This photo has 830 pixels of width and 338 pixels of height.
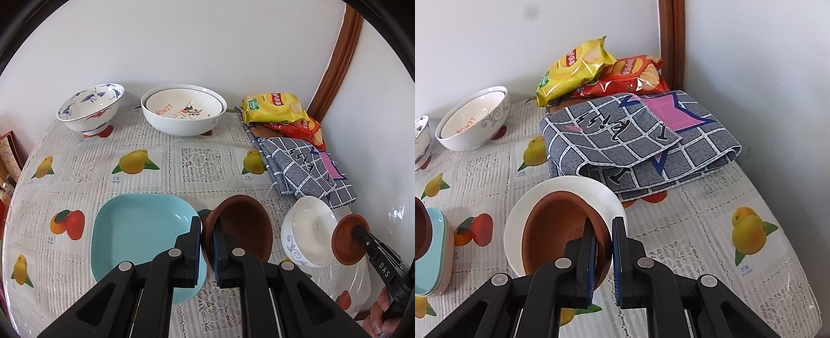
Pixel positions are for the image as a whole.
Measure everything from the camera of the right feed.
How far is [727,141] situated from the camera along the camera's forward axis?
0.824ft

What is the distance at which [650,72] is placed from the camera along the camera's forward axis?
1.164 ft

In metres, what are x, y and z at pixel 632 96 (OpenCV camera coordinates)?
(0.018, -0.122, 0.331)

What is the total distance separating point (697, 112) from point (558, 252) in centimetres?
29.0

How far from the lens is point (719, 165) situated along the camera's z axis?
26.3 centimetres

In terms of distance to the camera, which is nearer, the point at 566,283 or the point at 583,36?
the point at 566,283

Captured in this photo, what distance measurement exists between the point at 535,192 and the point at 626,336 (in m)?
0.181

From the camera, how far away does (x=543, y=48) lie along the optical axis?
419 millimetres

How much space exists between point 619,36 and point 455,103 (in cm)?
48.8

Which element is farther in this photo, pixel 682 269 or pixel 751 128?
pixel 751 128

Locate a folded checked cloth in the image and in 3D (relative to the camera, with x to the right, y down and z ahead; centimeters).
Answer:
[634,150], at (1.5, -2.4, 27.3)

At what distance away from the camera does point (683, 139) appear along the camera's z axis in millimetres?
286

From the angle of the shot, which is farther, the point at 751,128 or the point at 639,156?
the point at 751,128

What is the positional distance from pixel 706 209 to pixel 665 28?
18.95 inches

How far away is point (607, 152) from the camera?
0.264m

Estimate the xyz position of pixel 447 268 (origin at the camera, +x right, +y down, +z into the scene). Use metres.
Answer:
(-0.224, 0.131, 0.167)

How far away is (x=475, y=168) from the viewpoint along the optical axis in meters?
0.312

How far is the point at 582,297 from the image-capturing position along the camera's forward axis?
2.50 inches

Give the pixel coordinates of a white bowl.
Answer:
(567, 187)
